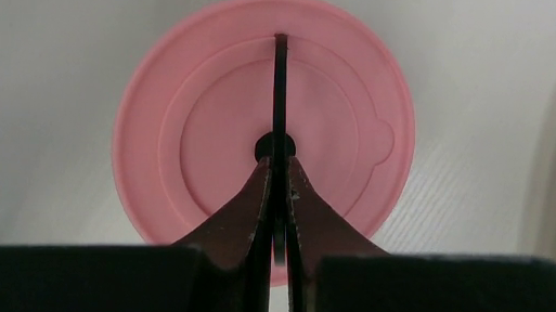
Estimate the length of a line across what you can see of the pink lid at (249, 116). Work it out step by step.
Actual size ≈ 11.2 cm
Opposite edges: (116, 121), (412, 112)
Size in pixels = √((412 - 116)² + (121 - 112)²) = 296 px
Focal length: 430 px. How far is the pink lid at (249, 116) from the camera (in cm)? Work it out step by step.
Distance = focal length × actual size / size in pixels = 430 × 11.2 / 296 = 16.3 cm
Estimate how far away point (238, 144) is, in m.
0.168
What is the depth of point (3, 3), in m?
0.271
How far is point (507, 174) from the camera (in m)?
0.283
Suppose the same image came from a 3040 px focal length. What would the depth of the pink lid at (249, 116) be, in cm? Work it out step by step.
Distance = focal length × actual size / size in pixels = 3040 × 11.2 / 296 = 115.0 cm
